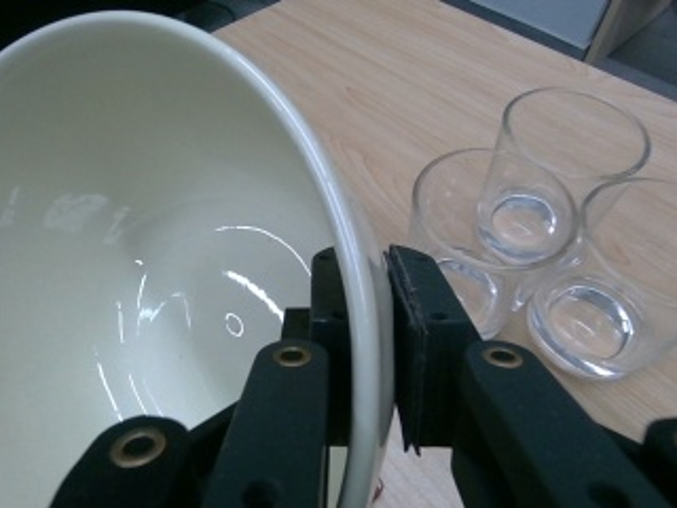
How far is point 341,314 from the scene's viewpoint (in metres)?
0.079

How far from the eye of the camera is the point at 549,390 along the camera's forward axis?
0.062 metres

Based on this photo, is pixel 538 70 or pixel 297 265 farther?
pixel 538 70

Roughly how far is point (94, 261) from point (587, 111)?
0.259 meters

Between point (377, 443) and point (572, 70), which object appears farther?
point (572, 70)

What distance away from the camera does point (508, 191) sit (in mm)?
241

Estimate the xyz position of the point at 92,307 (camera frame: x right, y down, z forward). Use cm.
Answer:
(-9.3, 2.0, 17.1)

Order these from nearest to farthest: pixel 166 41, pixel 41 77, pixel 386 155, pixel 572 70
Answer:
pixel 166 41
pixel 41 77
pixel 386 155
pixel 572 70

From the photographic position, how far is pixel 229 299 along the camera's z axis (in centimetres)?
16.9

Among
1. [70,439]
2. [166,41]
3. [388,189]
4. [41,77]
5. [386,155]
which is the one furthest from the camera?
[386,155]

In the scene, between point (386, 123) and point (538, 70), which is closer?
point (386, 123)

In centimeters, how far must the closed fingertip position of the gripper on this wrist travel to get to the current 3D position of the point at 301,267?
5.4

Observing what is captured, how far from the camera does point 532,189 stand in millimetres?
231

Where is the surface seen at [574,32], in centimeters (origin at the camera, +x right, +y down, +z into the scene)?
(70.7, -66.4, 138.5)

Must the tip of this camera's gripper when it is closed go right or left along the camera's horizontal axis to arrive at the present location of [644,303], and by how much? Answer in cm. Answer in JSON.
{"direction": "right", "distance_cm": 11.5}

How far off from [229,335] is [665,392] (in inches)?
9.01

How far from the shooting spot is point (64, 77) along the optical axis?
12.5 centimetres

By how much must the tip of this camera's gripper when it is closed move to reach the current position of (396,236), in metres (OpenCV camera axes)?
(0.032, -0.018, 0.192)

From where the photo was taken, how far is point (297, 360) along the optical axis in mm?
70

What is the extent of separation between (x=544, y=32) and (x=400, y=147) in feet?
4.531

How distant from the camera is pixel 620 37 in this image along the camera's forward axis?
145.4 centimetres

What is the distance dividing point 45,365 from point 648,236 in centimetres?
27.5

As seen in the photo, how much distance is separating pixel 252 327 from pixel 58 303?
73 mm

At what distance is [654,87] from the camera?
137.1cm

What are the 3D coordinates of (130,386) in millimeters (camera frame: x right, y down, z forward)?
(-78, 49, 169)

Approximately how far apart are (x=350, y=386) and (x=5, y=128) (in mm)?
135

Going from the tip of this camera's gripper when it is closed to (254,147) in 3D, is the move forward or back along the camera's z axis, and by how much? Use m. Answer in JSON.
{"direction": "forward", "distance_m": 0.027}
